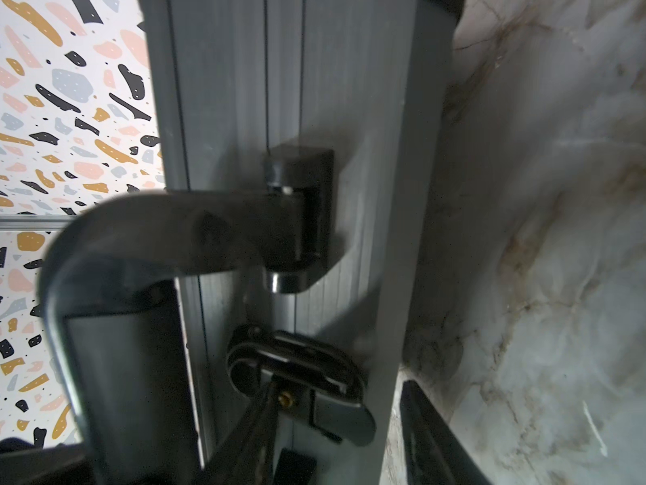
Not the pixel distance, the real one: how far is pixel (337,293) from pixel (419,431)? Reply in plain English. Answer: I get 0.043 m.
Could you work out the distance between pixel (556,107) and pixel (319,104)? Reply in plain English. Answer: My estimate is 0.126 m.
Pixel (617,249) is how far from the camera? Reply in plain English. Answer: Roughly 0.098 m.
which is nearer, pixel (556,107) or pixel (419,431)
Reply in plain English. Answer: Pixel (419,431) is in front.
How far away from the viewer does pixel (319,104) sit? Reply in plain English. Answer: Roughly 0.071 m from the viewpoint.
